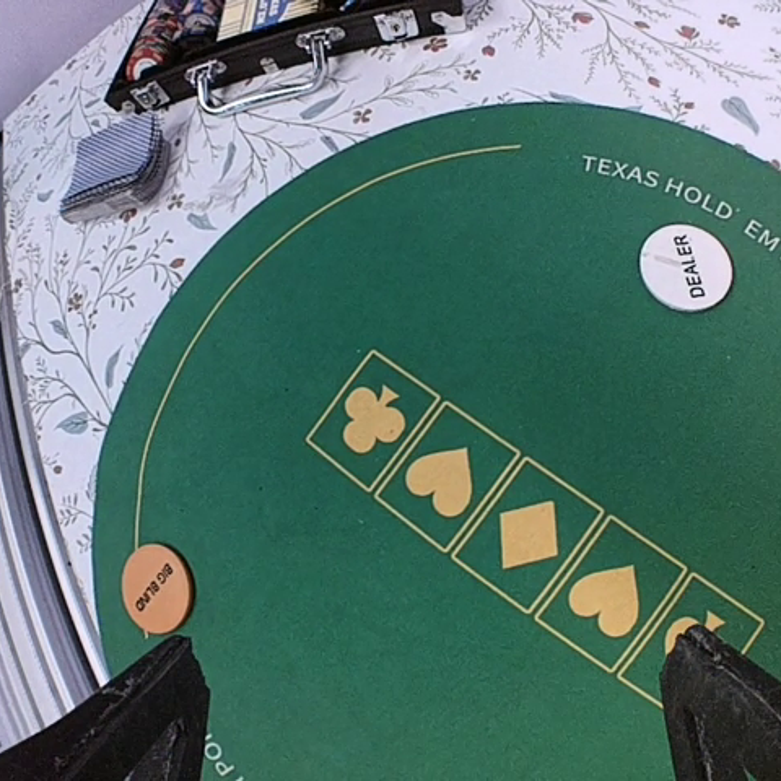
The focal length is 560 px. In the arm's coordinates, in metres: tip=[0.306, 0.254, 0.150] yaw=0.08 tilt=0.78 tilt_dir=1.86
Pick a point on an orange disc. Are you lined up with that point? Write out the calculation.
Orange disc: pixel (158, 589)
Spot straight below the gripper: (501, 607)
Gap right in the image ≈ -0.176 m
Gap up in the image ≈ 0.002 m
Image right, in the arm's axes = (cos(yaw), sin(yaw)) = (cos(0.08), sin(0.08)) = (0.997, 0.080)
Image up, in the arm's axes = (-sin(yaw), cos(yaw)) = (-0.080, 0.997)
Move = gap right × image right + gap up × image up = -0.176 × (0.997, 0.080) + 0.002 × (-0.080, 0.997) = (-0.176, -0.012) m
Target = tip + move = (0.306, 0.254) + (-0.176, -0.012) = (0.130, 0.242) m
Length of the move = √((-0.176)² + (-0.012)²) = 0.176 m
Lined up (within 0.02 m)? 0.176 ≥ 0.02, so no
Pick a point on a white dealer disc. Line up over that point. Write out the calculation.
White dealer disc: pixel (685, 267)
Spot straight below the gripper: (501, 607)
Gap right in the image ≈ 0.101 m
Gap up in the image ≈ 0.148 m
Image right, in the arm's axes = (cos(yaw), sin(yaw)) = (cos(0.08), sin(0.08)) = (0.997, 0.080)
Image up, in the arm's axes = (-sin(yaw), cos(yaw)) = (-0.080, 0.997)
Move = gap right × image right + gap up × image up = 0.101 × (0.997, 0.080) + 0.148 × (-0.080, 0.997) = (0.089, 0.156) m
Target = tip + move = (0.306, 0.254) + (0.089, 0.156) = (0.395, 0.410) m
Length of the move = √(0.089² + 0.156²) = 0.180 m
Lined up already (within 0.02 m)? 0.180 ≥ 0.02, so no
